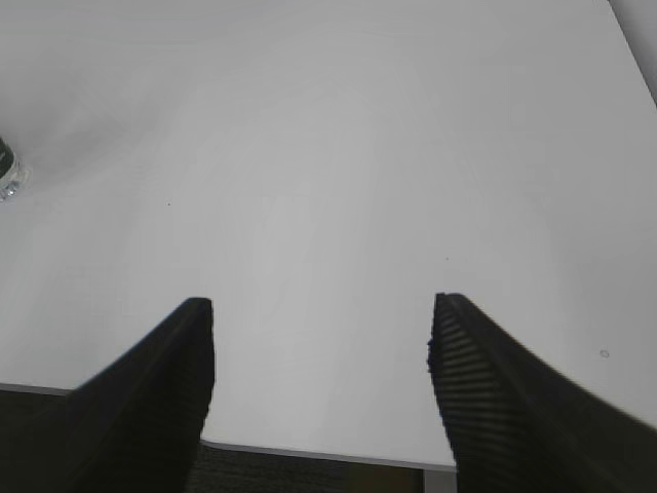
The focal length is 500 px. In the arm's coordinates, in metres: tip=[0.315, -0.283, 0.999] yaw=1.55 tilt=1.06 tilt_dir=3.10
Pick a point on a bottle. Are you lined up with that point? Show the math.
Bottle: pixel (9, 169)
Where the gripper would land if lowered vertically: below the picture
Gap right in the picture ≈ -0.245 m
Gap up in the picture ≈ 0.238 m
Picture right, in the arm's axes = (cos(yaw), sin(yaw)) = (cos(1.55), sin(1.55)) = (0.021, 1.000)
Picture up, in the arm's axes = (-sin(yaw), cos(yaw)) = (-1.000, 0.021)
Move = gap right * picture right + gap up * picture up = -0.245 * (0.021, 1.000) + 0.238 * (-1.000, 0.021) = (-0.243, -0.240) m
Goal = tip + move = (0.315, -0.283) + (-0.243, -0.240) = (0.072, -0.523) m
Distance to move = sqrt((-0.243)^2 + (-0.240)^2) = 0.342 m
Lined up (within 0.02 m)? 0.342 >= 0.02, so no
